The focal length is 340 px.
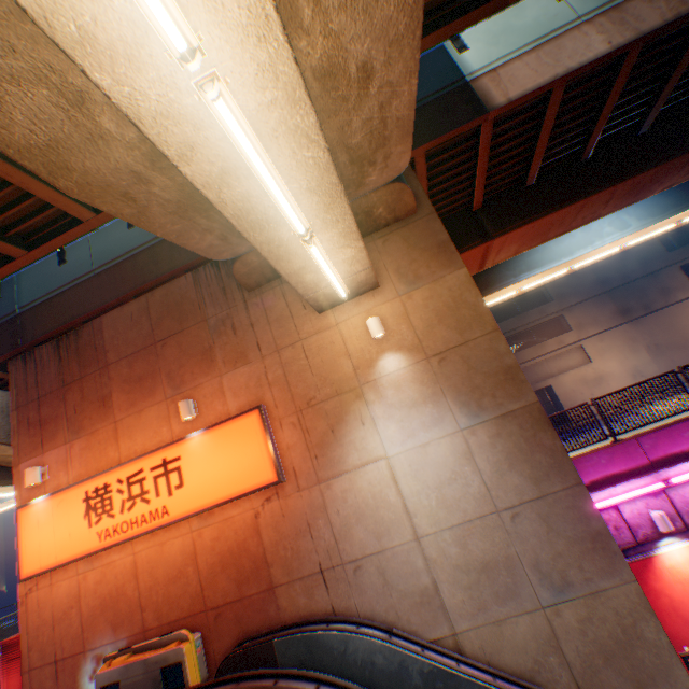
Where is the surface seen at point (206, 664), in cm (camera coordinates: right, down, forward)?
(-260, 601, 647)

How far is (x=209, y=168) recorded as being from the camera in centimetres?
361

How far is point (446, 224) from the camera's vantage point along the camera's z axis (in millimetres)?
11398

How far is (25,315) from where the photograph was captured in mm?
10250

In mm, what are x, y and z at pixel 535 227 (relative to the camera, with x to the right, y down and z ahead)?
(6154, -3761, 11094)

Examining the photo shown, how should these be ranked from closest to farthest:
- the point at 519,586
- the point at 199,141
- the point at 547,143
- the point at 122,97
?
the point at 122,97 < the point at 199,141 < the point at 519,586 < the point at 547,143

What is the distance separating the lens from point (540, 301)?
31531 millimetres

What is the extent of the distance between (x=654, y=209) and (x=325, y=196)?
17.8m

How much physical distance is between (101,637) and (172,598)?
1.86 metres

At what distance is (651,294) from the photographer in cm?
2855

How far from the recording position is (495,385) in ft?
21.6

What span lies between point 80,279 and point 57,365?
2.56 meters

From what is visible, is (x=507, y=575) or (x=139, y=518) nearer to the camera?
(x=507, y=575)

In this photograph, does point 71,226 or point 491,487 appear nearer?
point 491,487

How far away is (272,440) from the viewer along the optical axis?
7277 mm

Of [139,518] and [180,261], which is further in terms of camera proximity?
[180,261]

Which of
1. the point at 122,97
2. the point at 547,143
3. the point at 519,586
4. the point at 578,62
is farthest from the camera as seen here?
the point at 547,143

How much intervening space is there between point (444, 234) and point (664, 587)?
10.1m

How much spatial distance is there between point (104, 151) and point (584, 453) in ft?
40.3

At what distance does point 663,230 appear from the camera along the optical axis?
16.2m

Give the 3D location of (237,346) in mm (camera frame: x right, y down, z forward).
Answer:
(-2541, 38, 8172)

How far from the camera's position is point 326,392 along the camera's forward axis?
737 cm

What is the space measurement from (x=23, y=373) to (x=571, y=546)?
13.6 meters
